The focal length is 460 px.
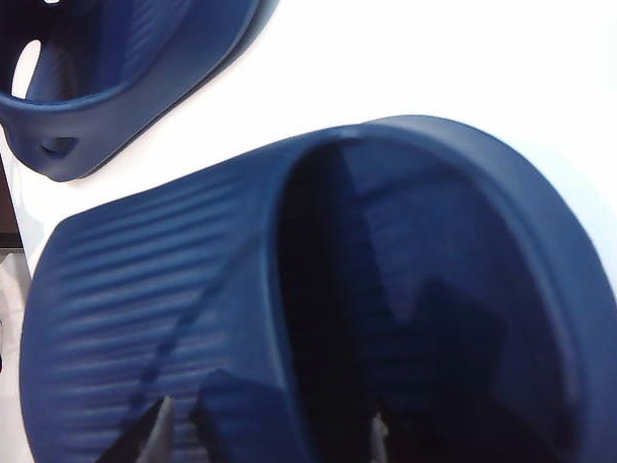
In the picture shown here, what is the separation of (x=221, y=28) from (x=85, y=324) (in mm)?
130

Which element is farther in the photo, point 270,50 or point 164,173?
point 164,173

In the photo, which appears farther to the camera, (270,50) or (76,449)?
(270,50)

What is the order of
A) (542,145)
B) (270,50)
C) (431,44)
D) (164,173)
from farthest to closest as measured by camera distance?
(164,173), (270,50), (431,44), (542,145)

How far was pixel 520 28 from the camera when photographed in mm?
118

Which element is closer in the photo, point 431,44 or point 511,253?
point 511,253

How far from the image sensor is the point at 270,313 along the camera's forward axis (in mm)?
102

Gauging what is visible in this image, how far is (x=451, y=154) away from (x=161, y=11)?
177 mm

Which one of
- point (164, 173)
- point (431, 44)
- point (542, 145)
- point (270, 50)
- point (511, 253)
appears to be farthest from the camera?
point (164, 173)

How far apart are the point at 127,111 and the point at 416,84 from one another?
170 millimetres

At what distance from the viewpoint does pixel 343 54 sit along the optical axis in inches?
6.42

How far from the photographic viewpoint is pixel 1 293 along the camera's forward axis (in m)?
0.557

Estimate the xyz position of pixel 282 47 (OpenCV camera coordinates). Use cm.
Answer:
(-1.1, -7.6, 18.9)

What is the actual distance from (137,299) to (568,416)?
10.1 centimetres

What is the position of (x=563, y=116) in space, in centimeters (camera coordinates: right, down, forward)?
(6.1, -2.8, 11.0)

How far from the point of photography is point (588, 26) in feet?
0.349

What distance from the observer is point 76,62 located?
0.316 metres

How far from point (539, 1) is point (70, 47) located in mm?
309

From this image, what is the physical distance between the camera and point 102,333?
124mm

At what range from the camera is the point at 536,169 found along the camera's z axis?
114 mm

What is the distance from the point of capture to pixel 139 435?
84 mm

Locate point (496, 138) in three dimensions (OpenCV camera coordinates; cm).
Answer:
(5.0, -2.5, 12.2)

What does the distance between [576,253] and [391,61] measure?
8.5cm
